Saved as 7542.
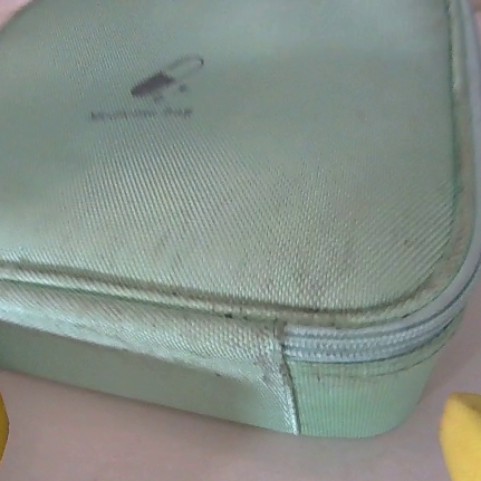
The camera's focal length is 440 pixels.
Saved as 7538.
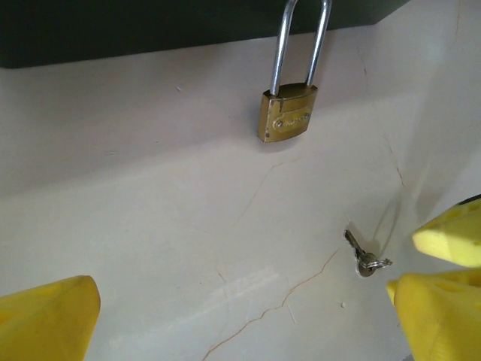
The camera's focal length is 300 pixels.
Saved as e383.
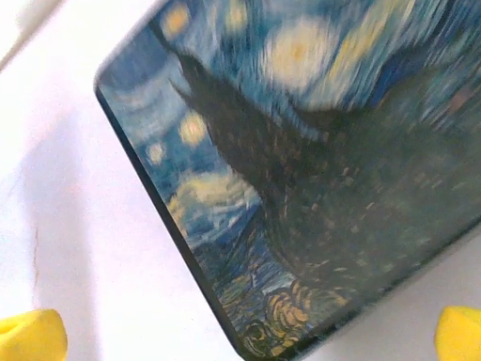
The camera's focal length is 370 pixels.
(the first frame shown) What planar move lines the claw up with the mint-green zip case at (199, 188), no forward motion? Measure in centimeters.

0.8 to the left and 2.6 up

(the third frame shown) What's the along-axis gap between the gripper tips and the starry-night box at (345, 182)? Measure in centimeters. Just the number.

4.7

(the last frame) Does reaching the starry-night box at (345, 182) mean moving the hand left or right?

right

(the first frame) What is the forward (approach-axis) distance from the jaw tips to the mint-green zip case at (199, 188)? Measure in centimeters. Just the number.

7.5

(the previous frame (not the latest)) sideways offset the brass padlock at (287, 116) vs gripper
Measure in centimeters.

2.1 to the right

